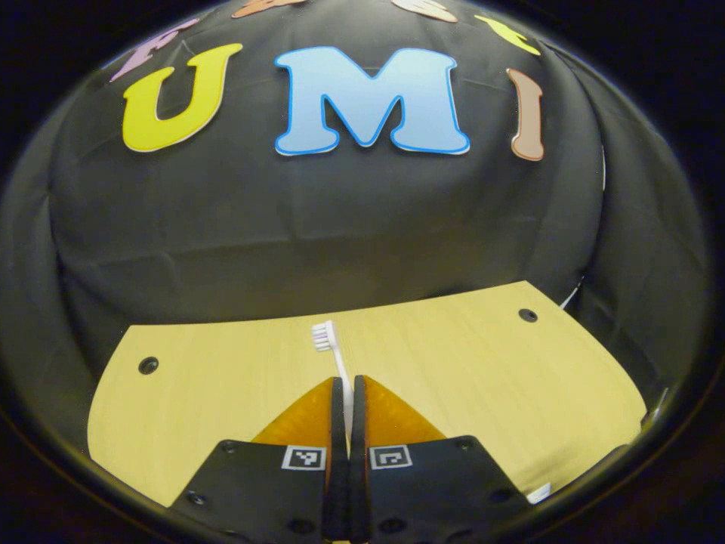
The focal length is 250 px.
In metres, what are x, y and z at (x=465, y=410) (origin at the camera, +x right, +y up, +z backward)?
(0.167, -0.241, -0.294)

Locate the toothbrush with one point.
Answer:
(331,337)

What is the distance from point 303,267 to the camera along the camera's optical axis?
0.50 m

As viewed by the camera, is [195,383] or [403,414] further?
[195,383]

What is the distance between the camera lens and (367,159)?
16.83 inches

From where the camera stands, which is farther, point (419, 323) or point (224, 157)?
point (419, 323)

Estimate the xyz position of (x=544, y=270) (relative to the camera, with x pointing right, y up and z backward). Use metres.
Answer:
(0.631, 0.010, -0.659)

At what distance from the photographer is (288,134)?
14.56 inches

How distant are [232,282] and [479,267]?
24.11 inches

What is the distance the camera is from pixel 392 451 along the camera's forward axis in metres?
0.06

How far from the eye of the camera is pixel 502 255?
59.3 cm

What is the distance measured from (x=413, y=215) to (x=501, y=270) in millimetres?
339

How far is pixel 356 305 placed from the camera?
0.56m

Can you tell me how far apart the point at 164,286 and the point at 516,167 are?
94.0 centimetres

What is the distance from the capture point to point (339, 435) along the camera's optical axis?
78mm

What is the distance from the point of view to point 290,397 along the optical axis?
0.32m

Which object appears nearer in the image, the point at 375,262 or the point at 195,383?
the point at 195,383

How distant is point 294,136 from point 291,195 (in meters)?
0.13
